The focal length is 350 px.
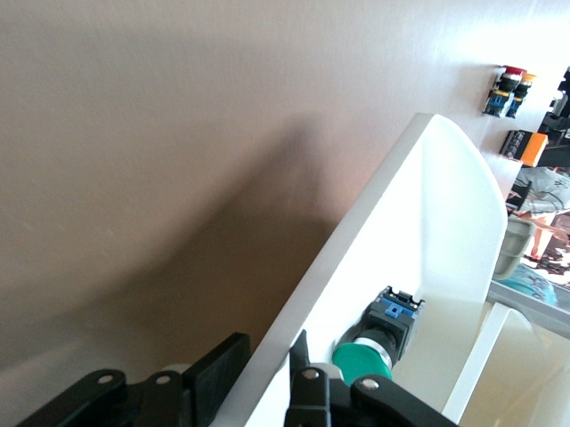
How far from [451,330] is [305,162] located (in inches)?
9.45

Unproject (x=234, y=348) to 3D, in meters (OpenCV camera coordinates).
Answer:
(-0.022, 0.054, 0.143)

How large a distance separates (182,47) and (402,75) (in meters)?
0.234

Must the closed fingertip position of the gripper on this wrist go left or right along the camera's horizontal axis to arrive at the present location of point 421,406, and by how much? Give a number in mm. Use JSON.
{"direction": "right", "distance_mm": 49}

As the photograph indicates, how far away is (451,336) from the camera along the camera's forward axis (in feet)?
1.157

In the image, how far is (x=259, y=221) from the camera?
24.8 centimetres

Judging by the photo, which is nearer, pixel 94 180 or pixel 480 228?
pixel 94 180

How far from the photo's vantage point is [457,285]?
0.334 metres

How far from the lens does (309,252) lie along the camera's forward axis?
319 millimetres

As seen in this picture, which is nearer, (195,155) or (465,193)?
(195,155)

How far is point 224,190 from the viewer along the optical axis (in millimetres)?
211

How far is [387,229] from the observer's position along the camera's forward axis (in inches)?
9.76

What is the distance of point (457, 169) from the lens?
0.247 metres

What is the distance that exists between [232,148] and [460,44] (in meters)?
0.341

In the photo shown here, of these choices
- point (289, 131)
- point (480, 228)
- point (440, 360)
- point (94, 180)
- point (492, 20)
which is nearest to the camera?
point (94, 180)

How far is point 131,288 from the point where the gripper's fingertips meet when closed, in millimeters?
82

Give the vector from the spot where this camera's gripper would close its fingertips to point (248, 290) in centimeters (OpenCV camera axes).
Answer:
(-2.0, -0.5, 10.7)

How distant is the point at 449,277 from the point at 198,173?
0.867 ft

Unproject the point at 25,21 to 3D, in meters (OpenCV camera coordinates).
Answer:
(-0.087, -0.065, 0.114)

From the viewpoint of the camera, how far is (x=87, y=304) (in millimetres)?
171

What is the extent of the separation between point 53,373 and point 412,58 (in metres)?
0.361

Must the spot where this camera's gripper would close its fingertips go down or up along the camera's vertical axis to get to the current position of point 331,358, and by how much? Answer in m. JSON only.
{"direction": "down", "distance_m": 0.034}

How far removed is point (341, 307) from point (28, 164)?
0.182 metres

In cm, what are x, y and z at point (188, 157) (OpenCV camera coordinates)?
(-5.2, -3.1, 18.2)

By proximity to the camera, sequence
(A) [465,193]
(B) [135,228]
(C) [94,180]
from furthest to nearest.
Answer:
(A) [465,193] > (B) [135,228] > (C) [94,180]

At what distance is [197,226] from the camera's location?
0.674 feet
